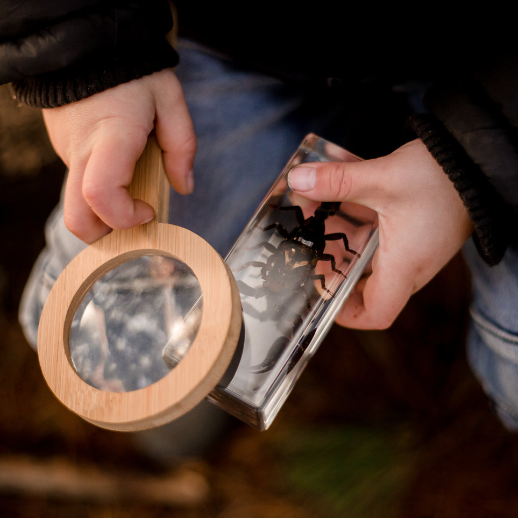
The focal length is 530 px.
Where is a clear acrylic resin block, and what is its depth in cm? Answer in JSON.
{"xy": [290, 286], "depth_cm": 20.9}
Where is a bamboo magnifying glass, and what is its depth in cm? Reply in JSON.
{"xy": [103, 299], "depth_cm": 18.8}
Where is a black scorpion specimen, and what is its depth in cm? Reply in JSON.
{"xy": [293, 273], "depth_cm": 21.2}
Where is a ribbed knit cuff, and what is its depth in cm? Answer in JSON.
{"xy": [91, 78], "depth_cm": 19.8}
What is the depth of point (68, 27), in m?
0.191
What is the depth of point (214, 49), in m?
0.247
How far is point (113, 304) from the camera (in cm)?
18.9
